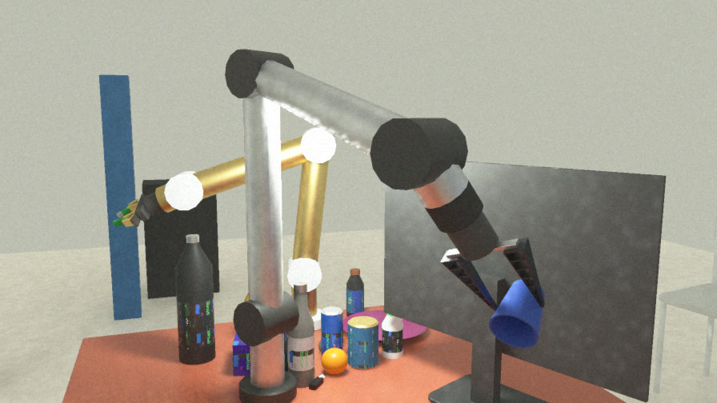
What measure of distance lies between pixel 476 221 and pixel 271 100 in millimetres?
473

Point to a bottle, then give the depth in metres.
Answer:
(302,340), 1.283 metres

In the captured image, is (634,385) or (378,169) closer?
(378,169)

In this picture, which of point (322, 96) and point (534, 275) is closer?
point (534, 275)

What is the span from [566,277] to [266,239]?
0.577 meters

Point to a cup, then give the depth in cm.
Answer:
(522, 309), 86.0 cm

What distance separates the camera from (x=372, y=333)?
138.2cm

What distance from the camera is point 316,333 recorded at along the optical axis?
63.82 inches

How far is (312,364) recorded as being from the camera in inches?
51.46

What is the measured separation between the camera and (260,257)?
1181mm

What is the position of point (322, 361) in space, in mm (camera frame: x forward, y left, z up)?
(1359, 85, -372)

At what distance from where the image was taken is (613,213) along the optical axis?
0.990 meters

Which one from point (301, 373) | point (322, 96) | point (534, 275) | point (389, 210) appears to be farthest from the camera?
point (389, 210)

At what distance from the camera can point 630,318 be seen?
987mm

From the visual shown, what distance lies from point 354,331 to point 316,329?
11.24 inches

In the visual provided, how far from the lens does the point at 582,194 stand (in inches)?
40.45

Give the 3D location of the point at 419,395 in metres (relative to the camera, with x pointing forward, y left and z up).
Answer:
(1.266, -0.132, -0.420)

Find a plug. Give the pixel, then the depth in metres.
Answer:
[316, 382], 1.296 metres

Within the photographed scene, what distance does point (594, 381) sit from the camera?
1.044m

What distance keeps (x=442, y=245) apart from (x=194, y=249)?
1.933 feet
